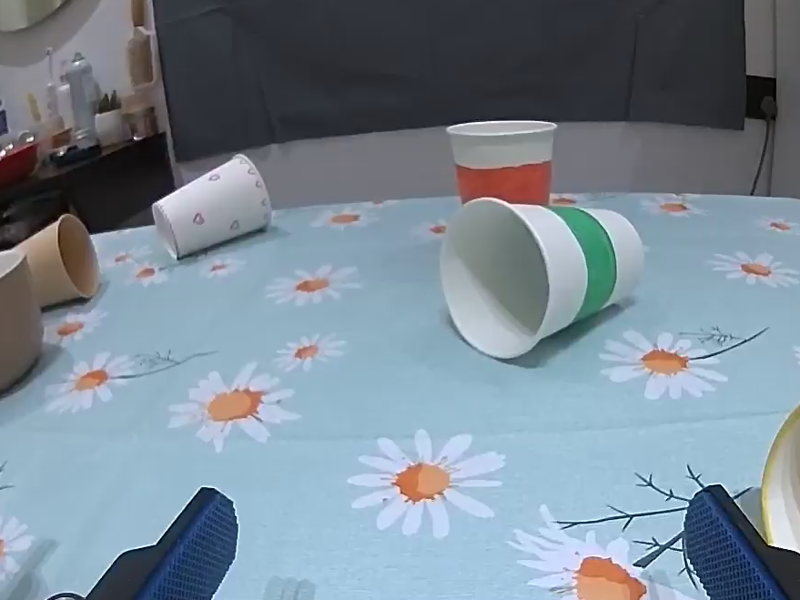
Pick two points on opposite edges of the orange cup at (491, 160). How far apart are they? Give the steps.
Physical span ≈ 6.0 cm
Edges: (454, 159), (551, 163)
Apparent span = √((551 - 454)² + (163 - 159)²) = 97 px
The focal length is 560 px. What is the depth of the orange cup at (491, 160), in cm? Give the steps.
Depth = focal length · physical span / apparent span = 560 · 6.0 / 97 = 34.6 cm
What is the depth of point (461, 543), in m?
0.17
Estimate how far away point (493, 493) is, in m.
0.19
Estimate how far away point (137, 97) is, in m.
0.95
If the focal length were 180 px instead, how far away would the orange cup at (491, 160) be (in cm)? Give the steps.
Depth = focal length · physical span / apparent span = 180 · 6.0 / 97 = 11.1 cm
